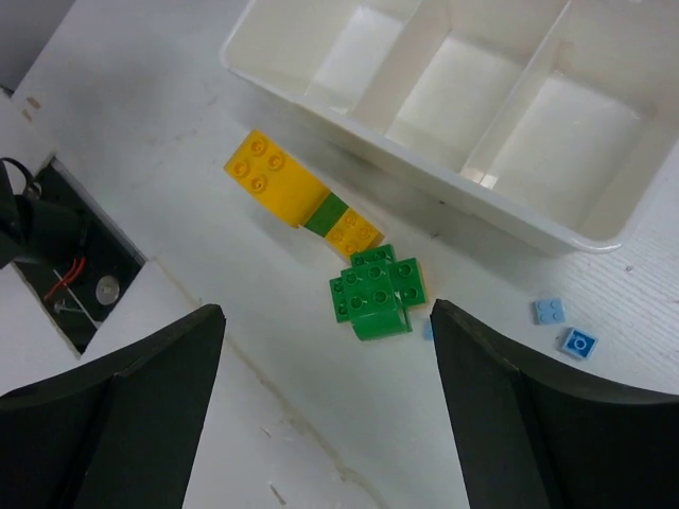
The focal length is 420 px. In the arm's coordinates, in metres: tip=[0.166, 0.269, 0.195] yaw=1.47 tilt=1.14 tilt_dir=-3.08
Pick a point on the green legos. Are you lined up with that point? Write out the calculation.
Green legos: at (373, 292)
Spot straight below the gripper: (406, 332)
Error right in the image ≈ -0.014 m
Error up in the image ≈ 0.025 m
Image right, in the arm's axes = (cos(yaw), sin(yaw)) = (cos(1.47), sin(1.47)) = (0.101, 0.995)
Image up, in the arm's axes = (-sin(yaw), cos(yaw)) = (-0.995, 0.101)
Move = error right * image right + error up * image up = -0.014 * (0.101, 0.995) + 0.025 * (-0.995, 0.101) = (-0.026, -0.011) m
New position = tip + move = (0.166, 0.269) + (-0.026, -0.011) = (0.140, 0.258) m
Length of the move = sqrt((-0.026)^2 + (-0.011)^2) = 0.028 m
Lined up (within 0.02 m)? 0.028 >= 0.02, so no
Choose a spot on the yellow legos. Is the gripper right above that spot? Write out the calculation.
Yellow legos: at (267, 175)
Spot straight below the gripper: (406, 332)
Error right in the image ≈ -0.058 m
Error up in the image ≈ 0.086 m
Image right, in the arm's axes = (cos(yaw), sin(yaw)) = (cos(1.47), sin(1.47)) = (0.101, 0.995)
Image up, in the arm's axes = (-sin(yaw), cos(yaw)) = (-0.995, 0.101)
Move = error right * image right + error up * image up = -0.058 * (0.101, 0.995) + 0.086 * (-0.995, 0.101) = (-0.091, -0.049) m
New position = tip + move = (0.166, 0.269) + (-0.091, -0.049) = (0.075, 0.220) m
Length of the move = sqrt((-0.091)^2 + (-0.049)^2) = 0.103 m
Lined up (within 0.02 m)? 0.103 >= 0.02, so no
